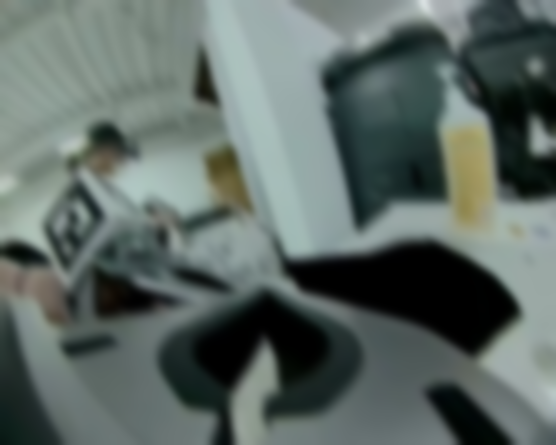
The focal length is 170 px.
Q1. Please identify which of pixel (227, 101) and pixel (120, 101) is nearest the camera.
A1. Pixel (227, 101) is closest.

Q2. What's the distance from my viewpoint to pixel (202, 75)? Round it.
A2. It's about 6 feet away.

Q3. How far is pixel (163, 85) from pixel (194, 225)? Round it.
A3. I get 8 feet.

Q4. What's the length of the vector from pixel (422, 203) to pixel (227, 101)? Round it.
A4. Somewhere around 5 feet.

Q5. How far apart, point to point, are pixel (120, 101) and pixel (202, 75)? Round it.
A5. The distance is about 4 feet.

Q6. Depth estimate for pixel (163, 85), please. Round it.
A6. 6 feet.

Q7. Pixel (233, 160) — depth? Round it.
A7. Close to 5 feet.

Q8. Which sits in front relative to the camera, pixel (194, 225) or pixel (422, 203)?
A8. Going with pixel (422, 203).

